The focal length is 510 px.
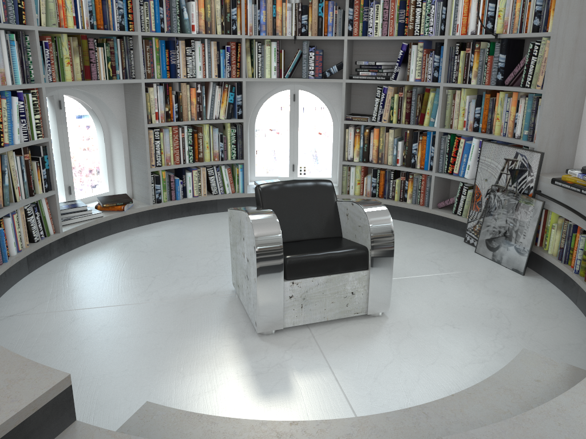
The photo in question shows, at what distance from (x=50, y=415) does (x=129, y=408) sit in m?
0.72

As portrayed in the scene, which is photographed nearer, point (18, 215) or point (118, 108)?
point (18, 215)

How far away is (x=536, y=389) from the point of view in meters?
2.10

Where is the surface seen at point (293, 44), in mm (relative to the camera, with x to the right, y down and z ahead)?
(3, -1562, 4963)

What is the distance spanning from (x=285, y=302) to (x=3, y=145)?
6.83 feet

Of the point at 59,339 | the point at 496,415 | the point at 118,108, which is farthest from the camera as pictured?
the point at 118,108

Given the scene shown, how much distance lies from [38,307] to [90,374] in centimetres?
87

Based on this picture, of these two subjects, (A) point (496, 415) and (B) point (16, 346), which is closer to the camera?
(A) point (496, 415)

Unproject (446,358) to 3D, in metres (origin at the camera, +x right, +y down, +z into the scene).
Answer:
(0.79, 0.79, 2.61)

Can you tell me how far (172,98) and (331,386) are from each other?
3090mm

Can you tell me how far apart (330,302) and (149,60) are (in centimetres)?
274

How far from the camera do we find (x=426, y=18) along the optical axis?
14.0ft

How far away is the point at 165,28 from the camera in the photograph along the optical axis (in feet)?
14.3

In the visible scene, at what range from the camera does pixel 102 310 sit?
306 cm

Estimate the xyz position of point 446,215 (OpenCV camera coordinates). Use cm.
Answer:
(135, 10, 447)

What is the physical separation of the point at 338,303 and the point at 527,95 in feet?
7.17

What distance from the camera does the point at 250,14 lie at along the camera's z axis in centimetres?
455

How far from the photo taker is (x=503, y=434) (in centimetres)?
160

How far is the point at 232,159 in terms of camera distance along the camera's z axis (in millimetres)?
4915

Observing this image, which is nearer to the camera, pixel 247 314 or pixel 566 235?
pixel 247 314

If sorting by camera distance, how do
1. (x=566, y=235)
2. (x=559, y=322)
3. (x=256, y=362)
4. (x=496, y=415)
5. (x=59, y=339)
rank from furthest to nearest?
(x=566, y=235) → (x=559, y=322) → (x=59, y=339) → (x=256, y=362) → (x=496, y=415)

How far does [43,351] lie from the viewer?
2630 mm

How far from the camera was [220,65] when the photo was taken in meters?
4.69
